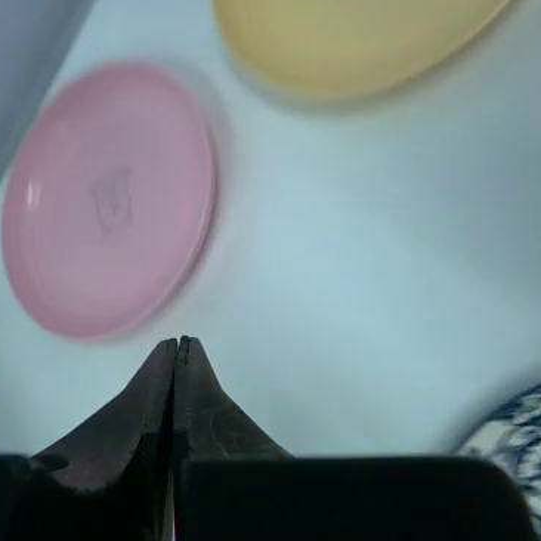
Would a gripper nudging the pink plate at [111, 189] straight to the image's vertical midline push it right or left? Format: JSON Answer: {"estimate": "right"}
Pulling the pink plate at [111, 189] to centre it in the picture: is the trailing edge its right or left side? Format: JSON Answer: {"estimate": "left"}
